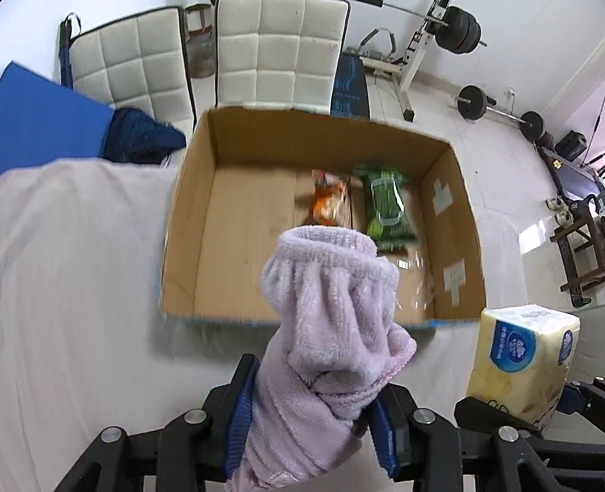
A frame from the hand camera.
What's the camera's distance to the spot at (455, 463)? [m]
Roughly 0.047 meters from the viewpoint.
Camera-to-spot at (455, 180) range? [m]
About 0.343 meters from the camera.
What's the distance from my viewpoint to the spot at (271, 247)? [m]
Maybe 0.365 meters.
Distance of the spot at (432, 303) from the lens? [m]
I'd estimate 0.365 meters.
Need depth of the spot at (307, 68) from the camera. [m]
It's about 0.815 meters away.
